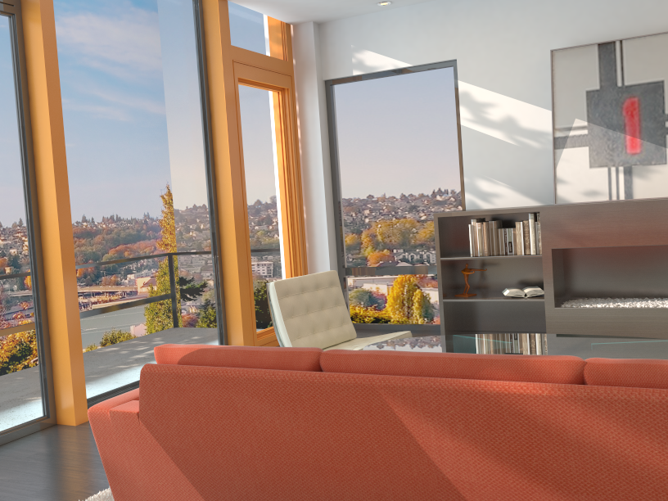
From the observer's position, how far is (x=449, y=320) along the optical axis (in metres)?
6.45

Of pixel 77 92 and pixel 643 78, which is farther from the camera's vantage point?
pixel 643 78

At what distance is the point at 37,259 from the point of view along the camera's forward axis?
4.59m

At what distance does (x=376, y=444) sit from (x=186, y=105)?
4555mm

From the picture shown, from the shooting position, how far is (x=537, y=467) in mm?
1896

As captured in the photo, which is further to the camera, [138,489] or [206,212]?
[206,212]

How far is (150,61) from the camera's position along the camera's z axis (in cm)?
567

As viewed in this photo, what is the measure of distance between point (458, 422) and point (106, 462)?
137cm

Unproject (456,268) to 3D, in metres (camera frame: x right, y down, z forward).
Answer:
(1.12, 0.16, 6.70)

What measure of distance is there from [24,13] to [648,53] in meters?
4.71

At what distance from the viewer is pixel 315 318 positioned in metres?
4.84

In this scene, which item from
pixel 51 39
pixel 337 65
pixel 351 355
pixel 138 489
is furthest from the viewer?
pixel 337 65

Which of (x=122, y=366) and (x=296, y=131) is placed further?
(x=296, y=131)

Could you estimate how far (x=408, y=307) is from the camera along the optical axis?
7281mm

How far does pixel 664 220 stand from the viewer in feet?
18.0

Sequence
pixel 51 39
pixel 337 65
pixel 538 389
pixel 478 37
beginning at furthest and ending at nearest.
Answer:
pixel 337 65, pixel 478 37, pixel 51 39, pixel 538 389

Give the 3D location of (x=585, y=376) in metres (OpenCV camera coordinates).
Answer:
(0.64, 0.32, 1.87)

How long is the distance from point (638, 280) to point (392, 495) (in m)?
4.14

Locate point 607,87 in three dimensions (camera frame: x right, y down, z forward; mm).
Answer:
(2265, -1352, 6026)

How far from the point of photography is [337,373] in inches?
83.3

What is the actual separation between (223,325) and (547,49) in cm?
375

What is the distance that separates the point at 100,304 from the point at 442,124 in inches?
143

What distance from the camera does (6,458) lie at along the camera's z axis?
4078 mm
